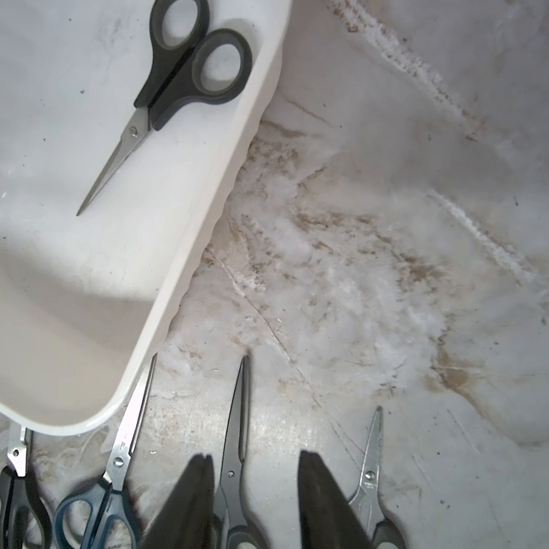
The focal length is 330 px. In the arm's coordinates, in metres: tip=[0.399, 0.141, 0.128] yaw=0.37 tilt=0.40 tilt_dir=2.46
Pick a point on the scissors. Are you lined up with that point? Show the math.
Scissors: at (173, 87)
Going straight down, the gripper lands at: (297, 348)
Offset right in the picture ~ -0.069 m
Offset up in the picture ~ 0.140 m
Picture right, in the arm's axes = (cos(yaw), sin(yaw)) = (cos(0.37), sin(0.37)) = (0.932, 0.362)
Picture up, in the arm's axes = (-sin(yaw), cos(yaw)) = (-0.362, 0.932)
Move = offset right * picture right + offset up * picture up = -0.069 * (0.932, 0.362) + 0.140 * (-0.362, 0.932) = (-0.115, 0.106) m
New position = tip + move = (0.399, 0.141) + (-0.115, 0.106) = (0.284, 0.247) m
Length of the move = sqrt((-0.115)**2 + 0.106**2) = 0.156 m
Lined up (within 0.02 m)? 0.156 >= 0.02, so no
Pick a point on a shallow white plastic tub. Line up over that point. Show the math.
Shallow white plastic tub: at (31, 299)
Going straight down, the gripper lands at: (297, 348)
Offset right in the picture ~ -0.183 m
Offset up in the picture ~ 0.023 m
Picture right, in the arm's axes = (cos(yaw), sin(yaw)) = (cos(0.37), sin(0.37)) = (0.932, 0.362)
Picture up, in the arm's axes = (-sin(yaw), cos(yaw)) = (-0.362, 0.932)
Move = offset right * picture right + offset up * picture up = -0.183 * (0.932, 0.362) + 0.023 * (-0.362, 0.932) = (-0.179, -0.045) m
New position = tip + move = (0.399, 0.141) + (-0.179, -0.045) = (0.220, 0.096) m
Length of the move = sqrt((-0.179)**2 + (-0.045)**2) = 0.185 m
Lined up before the move (within 0.02 m)? 0.185 >= 0.02, so no
